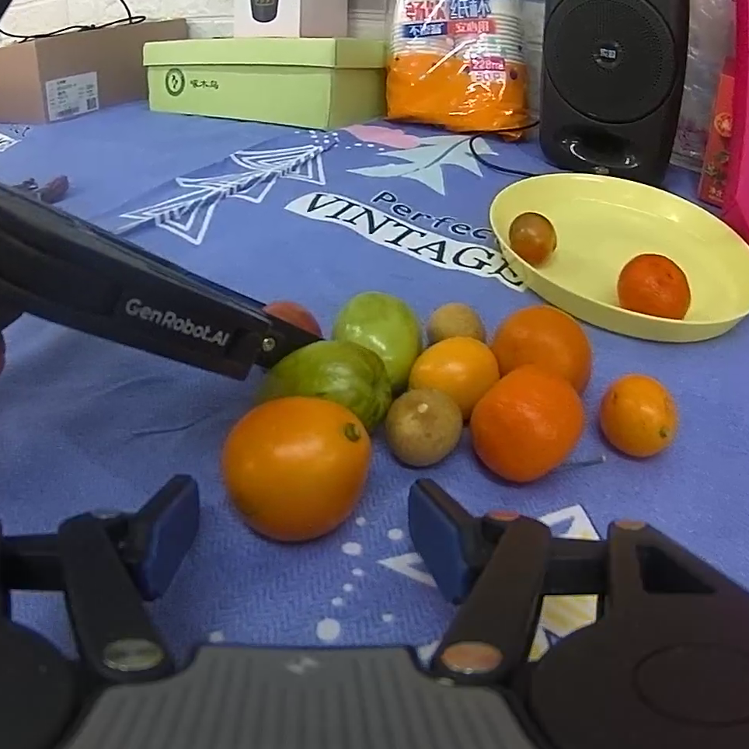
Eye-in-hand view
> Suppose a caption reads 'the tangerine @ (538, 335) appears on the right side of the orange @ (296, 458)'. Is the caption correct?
Yes
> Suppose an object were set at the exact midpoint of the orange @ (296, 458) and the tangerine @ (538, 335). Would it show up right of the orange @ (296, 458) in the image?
Yes
